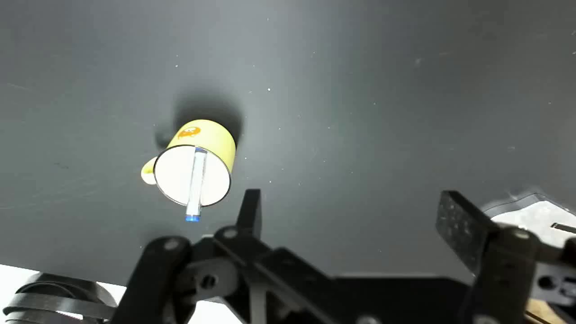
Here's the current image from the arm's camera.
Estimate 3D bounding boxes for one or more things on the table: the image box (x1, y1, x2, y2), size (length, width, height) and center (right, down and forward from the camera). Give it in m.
- yellow mug: [141, 120, 236, 206], [0.110, 0.088, 0.089], [-0.127, -0.009, 0.444] m

